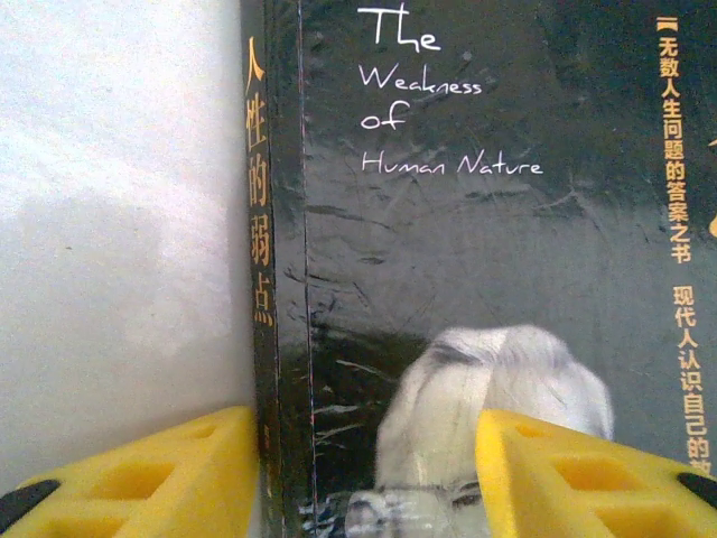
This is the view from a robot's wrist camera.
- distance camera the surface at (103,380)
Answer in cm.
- 8.3 cm
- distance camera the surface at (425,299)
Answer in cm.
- 9.2 cm
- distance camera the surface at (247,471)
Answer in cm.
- 8.7 cm
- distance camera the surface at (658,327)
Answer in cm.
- 10.1 cm
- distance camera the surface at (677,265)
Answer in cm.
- 10.3 cm
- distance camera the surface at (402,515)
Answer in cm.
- 9.0 cm
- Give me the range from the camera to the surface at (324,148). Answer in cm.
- 8.7 cm
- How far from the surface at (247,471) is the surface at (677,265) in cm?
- 10.7 cm
